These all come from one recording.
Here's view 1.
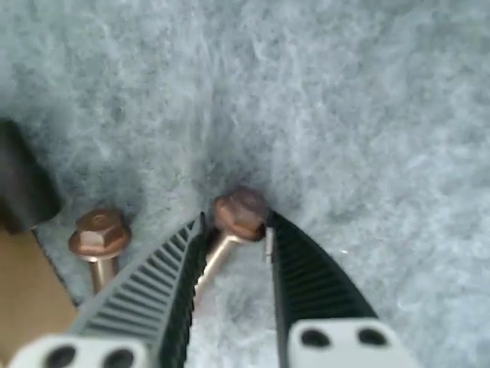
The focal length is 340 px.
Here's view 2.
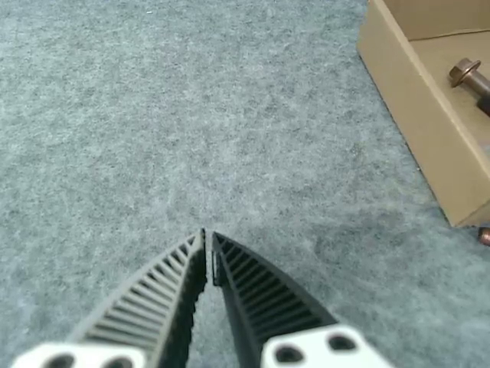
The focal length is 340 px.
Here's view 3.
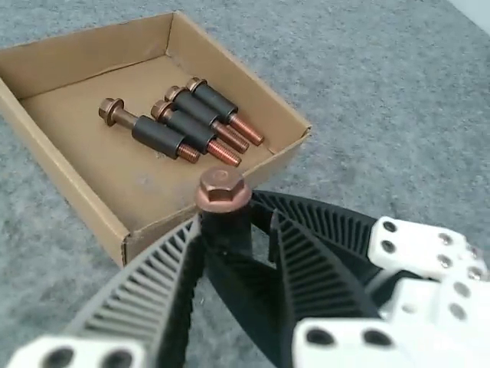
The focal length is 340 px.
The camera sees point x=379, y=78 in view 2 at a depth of 24.1cm.
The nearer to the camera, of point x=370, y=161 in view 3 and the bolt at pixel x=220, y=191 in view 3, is the bolt at pixel x=220, y=191 in view 3.
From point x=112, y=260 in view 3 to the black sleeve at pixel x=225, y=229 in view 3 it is 10.2cm.
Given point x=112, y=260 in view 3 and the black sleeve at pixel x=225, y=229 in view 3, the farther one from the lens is point x=112, y=260 in view 3.
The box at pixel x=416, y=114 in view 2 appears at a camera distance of 20.5cm.
